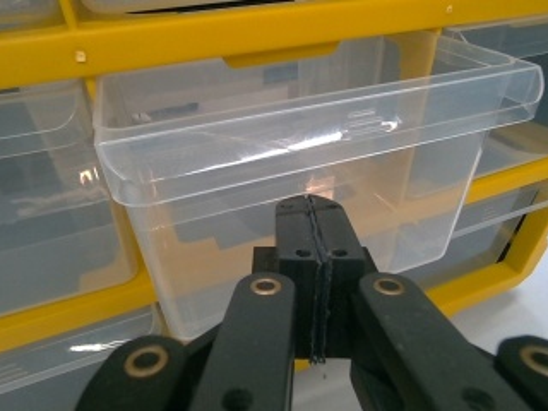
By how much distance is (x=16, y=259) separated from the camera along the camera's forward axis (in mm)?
126

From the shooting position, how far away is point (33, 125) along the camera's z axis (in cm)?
9.9

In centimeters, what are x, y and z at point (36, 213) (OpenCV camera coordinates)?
(-7.8, 0.3, 11.9)

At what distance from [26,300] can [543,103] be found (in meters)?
0.256

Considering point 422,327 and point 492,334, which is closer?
point 422,327

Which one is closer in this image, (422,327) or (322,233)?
(422,327)

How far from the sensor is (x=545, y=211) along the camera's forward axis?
24.4cm

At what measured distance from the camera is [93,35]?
9.6 cm

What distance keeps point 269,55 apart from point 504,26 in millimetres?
97

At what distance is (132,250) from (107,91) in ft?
0.207

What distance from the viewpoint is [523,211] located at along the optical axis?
0.227 metres

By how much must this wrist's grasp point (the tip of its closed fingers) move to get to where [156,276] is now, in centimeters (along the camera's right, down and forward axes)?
(-4.7, 1.7, 0.9)

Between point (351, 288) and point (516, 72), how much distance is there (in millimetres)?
72

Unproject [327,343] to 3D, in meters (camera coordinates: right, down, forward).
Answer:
(0.012, 0.031, 0.085)

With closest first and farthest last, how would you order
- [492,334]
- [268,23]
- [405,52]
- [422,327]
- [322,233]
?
[422,327]
[322,233]
[268,23]
[405,52]
[492,334]

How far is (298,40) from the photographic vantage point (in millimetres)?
118

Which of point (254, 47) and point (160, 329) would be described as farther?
point (160, 329)

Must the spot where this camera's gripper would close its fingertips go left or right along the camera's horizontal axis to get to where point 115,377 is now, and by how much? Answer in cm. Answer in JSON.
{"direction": "left", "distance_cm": 3.2}

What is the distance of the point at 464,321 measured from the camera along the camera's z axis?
0.272 m

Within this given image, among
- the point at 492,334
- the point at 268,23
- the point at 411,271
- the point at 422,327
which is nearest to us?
the point at 422,327

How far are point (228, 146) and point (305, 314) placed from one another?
0.041 metres

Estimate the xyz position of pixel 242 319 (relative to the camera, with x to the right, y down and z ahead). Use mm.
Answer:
(-5, 20, 64)

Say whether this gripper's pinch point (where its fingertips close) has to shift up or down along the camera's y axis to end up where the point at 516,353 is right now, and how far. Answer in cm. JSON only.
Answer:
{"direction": "down", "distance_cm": 1.7}

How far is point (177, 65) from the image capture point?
123mm

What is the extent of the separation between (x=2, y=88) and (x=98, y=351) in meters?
0.109

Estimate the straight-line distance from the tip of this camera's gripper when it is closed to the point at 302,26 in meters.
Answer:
0.063

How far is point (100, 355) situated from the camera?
0.502 feet
